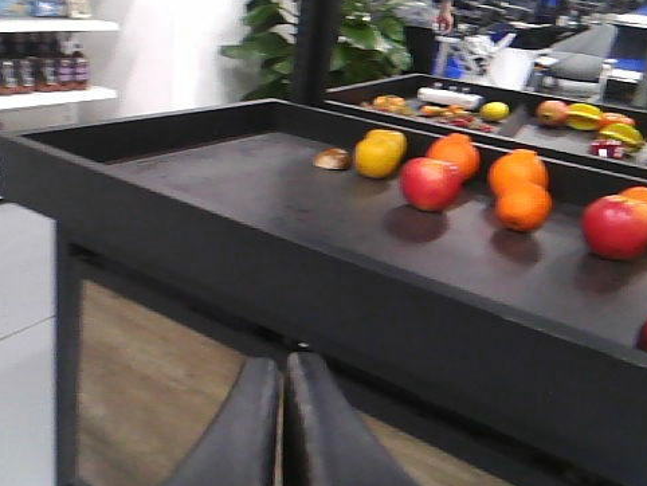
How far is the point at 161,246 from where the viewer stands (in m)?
0.850

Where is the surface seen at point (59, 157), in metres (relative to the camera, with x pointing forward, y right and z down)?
(0.909, -0.369, -0.119)

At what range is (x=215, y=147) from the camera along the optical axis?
1337 millimetres

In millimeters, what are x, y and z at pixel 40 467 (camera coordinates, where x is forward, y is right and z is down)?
(1361, -587, 468)

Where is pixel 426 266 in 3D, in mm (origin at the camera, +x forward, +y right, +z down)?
(898, 136, 32)

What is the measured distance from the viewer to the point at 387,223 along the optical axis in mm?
1043

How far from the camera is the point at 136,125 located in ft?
3.884

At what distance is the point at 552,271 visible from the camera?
93.5 cm

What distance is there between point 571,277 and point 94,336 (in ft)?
2.407

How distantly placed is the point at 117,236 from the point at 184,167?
1.048 ft

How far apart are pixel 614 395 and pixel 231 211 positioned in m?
0.443

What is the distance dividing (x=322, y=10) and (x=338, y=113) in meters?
0.238

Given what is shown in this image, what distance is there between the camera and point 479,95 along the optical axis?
6.816 ft

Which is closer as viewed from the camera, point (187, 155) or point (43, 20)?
point (187, 155)

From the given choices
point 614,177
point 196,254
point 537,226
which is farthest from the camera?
point 614,177

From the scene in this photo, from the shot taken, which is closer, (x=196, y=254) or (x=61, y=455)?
(x=196, y=254)

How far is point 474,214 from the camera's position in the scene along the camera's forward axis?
1.146 m

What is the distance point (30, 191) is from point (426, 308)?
62.9cm

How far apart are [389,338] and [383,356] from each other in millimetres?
25

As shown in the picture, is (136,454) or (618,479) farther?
(136,454)

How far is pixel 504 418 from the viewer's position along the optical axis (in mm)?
673

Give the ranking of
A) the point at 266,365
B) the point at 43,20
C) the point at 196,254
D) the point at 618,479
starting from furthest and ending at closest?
the point at 43,20, the point at 196,254, the point at 618,479, the point at 266,365

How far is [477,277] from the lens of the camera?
2.910ft
